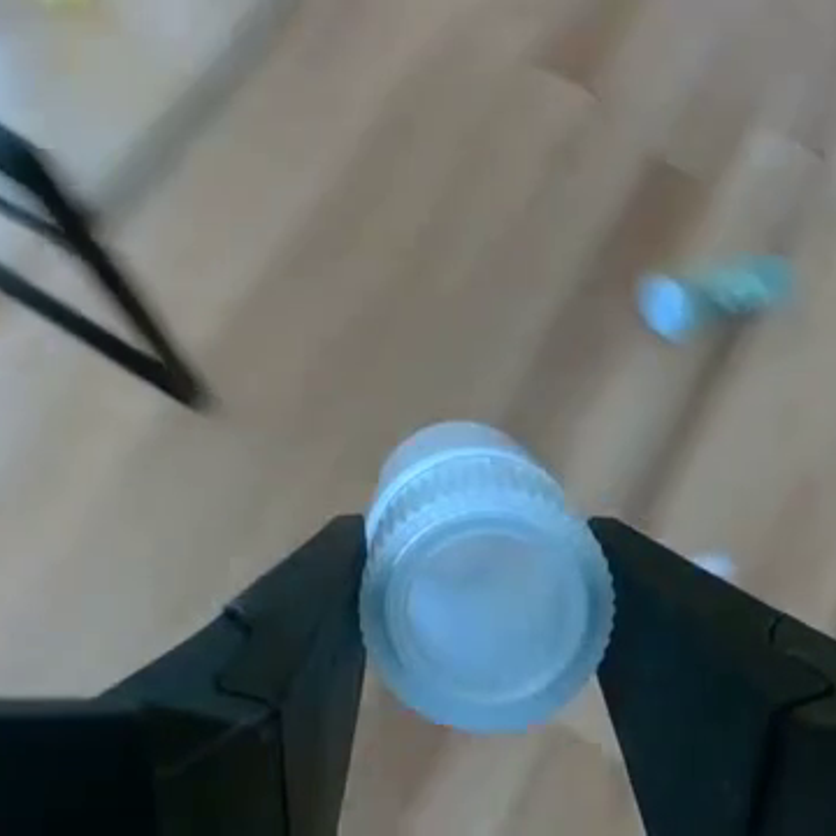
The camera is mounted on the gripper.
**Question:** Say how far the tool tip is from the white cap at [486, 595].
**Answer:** 1.9 cm

